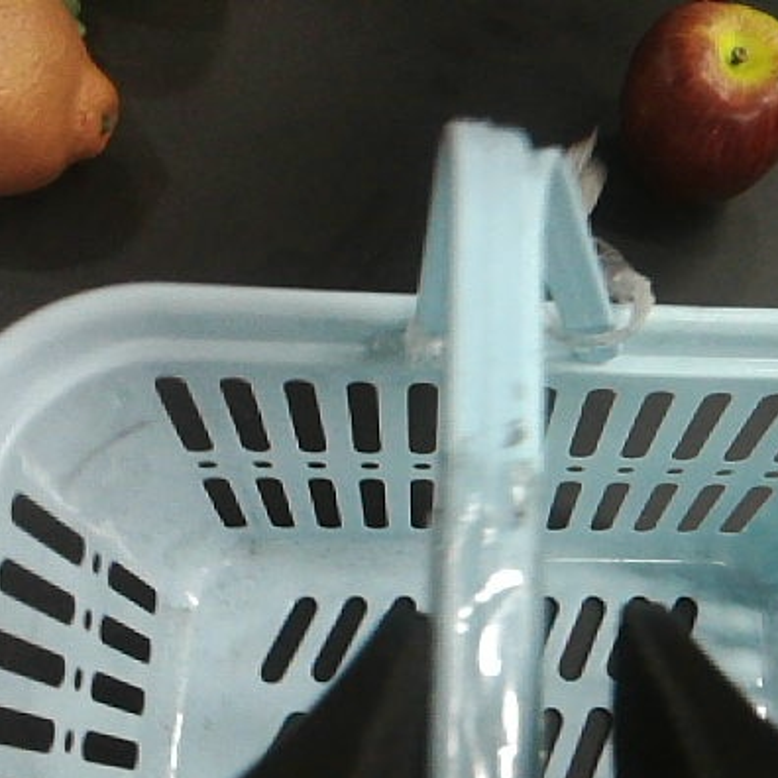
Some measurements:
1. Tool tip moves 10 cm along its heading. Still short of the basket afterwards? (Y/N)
Y
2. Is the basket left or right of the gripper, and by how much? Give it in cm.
Estimate: 10.4 cm to the left.
